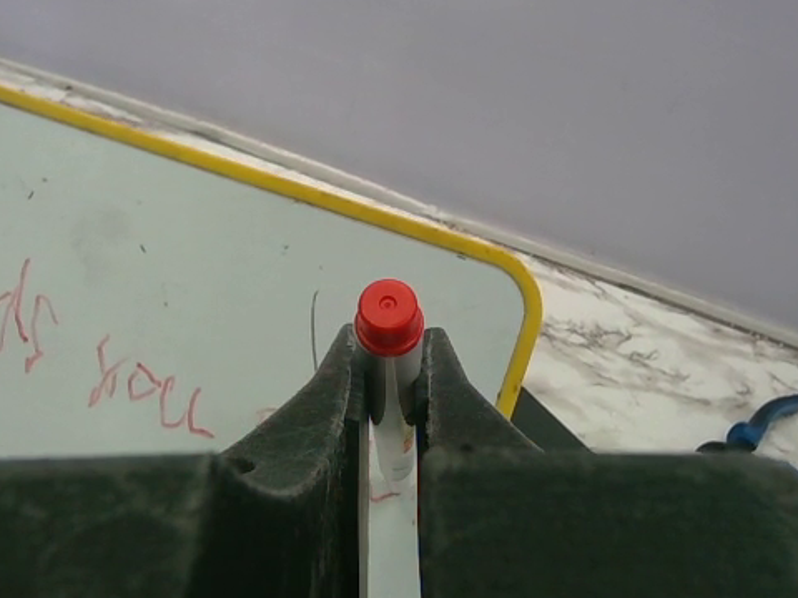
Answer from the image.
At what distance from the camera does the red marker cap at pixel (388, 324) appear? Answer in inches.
About 3.8 inches from the camera.
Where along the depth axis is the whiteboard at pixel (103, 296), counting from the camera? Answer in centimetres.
It's 21.9 centimetres away.
